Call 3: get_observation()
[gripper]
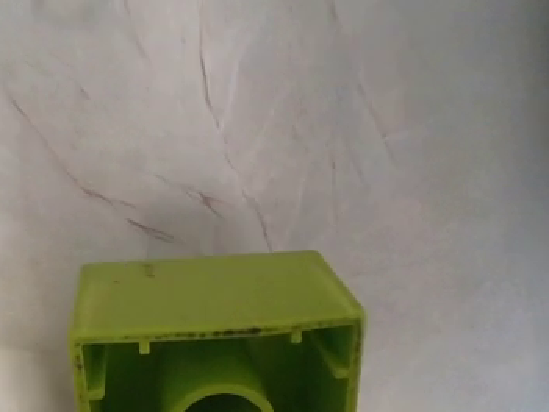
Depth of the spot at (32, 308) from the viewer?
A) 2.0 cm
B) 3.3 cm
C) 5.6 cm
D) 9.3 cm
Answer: D
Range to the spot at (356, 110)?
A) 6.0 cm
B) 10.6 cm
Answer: B
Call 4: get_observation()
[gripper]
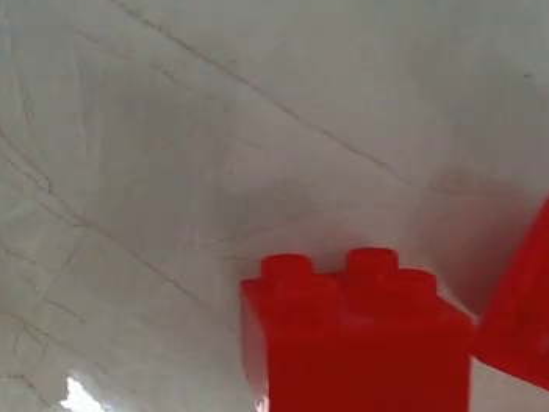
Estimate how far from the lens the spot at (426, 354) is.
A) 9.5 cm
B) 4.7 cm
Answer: A
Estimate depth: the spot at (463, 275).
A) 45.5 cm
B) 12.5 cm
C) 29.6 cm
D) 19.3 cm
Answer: B
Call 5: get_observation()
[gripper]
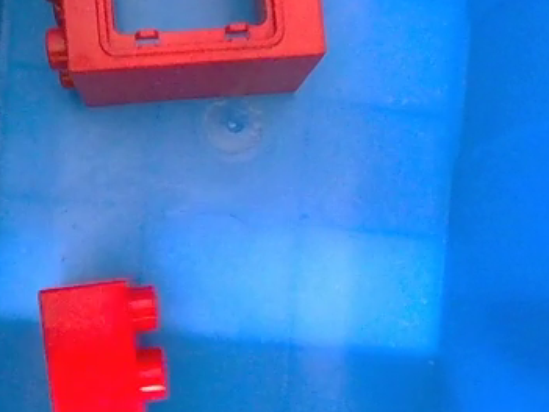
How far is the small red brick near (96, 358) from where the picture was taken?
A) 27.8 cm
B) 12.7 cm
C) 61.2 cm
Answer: B
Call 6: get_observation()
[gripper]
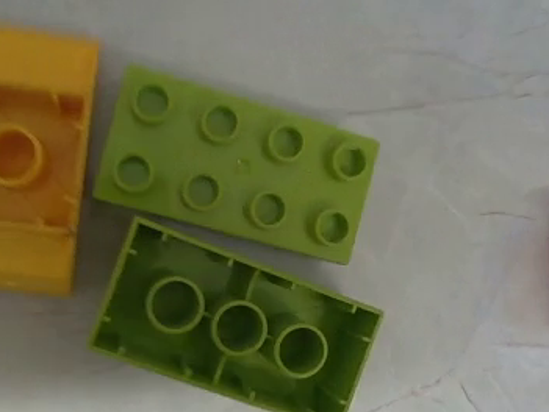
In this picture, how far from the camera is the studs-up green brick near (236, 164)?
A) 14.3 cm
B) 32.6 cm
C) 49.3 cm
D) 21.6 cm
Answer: A
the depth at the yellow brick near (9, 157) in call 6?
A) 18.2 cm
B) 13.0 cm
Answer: B
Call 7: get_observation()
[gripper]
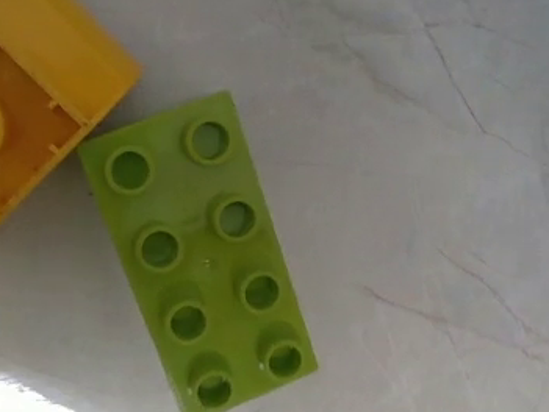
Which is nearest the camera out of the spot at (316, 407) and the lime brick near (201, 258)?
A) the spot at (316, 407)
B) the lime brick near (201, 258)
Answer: B
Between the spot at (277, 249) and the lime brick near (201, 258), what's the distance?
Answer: 1.6 cm.
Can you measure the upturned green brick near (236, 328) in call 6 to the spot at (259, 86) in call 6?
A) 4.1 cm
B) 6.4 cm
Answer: B
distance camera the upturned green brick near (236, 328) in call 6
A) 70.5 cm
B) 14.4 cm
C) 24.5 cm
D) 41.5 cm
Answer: B
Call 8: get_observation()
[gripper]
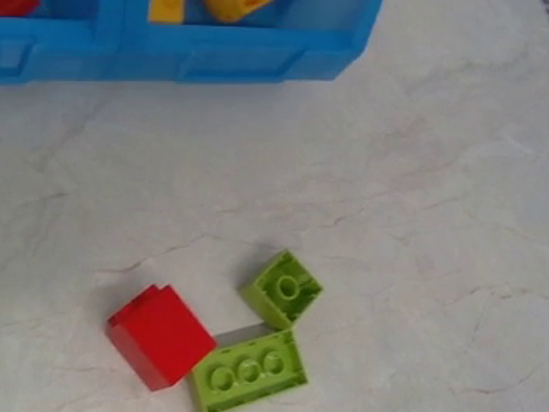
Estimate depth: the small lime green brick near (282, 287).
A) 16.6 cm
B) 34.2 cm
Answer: B
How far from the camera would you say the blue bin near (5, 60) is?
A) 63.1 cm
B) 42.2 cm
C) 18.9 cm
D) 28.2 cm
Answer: D
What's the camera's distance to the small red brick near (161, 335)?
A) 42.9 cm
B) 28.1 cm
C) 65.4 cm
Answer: B
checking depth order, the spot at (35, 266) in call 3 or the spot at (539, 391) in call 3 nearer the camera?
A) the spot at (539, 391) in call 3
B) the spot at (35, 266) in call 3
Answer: B
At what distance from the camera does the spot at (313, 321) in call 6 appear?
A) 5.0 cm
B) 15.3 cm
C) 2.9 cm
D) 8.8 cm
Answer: B
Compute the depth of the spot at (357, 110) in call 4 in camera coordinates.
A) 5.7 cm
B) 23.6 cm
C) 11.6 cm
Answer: C
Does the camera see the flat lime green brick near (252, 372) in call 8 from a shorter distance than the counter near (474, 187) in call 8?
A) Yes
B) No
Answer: A
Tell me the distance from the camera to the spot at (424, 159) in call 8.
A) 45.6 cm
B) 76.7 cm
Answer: A
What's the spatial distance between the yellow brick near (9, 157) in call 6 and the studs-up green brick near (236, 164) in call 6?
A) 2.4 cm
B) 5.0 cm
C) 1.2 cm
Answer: B
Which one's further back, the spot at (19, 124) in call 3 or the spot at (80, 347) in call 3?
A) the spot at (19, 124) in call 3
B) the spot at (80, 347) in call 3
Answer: A
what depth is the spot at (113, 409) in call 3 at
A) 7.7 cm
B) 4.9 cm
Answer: A
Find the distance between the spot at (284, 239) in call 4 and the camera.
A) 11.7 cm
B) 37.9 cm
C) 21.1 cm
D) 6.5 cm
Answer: A
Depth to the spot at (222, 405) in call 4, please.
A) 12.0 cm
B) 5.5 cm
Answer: A
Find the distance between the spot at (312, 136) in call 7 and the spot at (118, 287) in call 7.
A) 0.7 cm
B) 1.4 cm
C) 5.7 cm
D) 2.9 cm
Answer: C
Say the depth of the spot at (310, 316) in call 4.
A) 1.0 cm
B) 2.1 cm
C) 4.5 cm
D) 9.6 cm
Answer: D
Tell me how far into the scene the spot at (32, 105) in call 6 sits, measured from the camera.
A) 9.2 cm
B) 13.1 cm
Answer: B
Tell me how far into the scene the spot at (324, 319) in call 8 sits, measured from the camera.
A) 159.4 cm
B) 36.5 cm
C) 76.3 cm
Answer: B
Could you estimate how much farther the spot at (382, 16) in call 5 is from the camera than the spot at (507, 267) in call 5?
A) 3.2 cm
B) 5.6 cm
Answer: A
